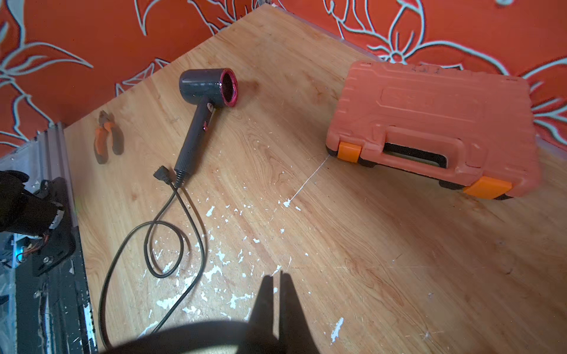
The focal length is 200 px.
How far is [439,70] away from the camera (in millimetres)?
341

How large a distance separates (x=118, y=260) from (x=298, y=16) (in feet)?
2.423

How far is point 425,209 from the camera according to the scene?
0.302 metres

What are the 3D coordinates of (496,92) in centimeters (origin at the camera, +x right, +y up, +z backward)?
(33.7, 11.5, -30.4)

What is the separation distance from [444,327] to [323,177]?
0.235 m

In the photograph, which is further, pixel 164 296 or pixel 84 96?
pixel 84 96

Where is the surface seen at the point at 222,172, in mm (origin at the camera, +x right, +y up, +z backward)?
(-109, 1, -396)

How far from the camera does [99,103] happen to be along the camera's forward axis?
0.601 m

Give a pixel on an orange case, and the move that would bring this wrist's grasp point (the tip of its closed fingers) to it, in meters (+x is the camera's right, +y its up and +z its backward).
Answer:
[429, 122], offset (0.231, 0.121, -0.207)

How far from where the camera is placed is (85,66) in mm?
533

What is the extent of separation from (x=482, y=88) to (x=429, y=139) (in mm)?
126

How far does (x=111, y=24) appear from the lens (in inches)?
20.31

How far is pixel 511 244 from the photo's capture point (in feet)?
0.871

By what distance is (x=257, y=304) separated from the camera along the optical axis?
0.267ft

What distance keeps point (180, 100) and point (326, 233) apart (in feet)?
1.543

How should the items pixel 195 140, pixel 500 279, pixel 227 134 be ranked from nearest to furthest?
pixel 500 279 < pixel 195 140 < pixel 227 134

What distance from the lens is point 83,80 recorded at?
54.8 centimetres

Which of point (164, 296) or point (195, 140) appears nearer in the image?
point (164, 296)

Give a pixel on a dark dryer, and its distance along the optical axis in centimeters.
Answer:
[205, 89], 42.4 centimeters
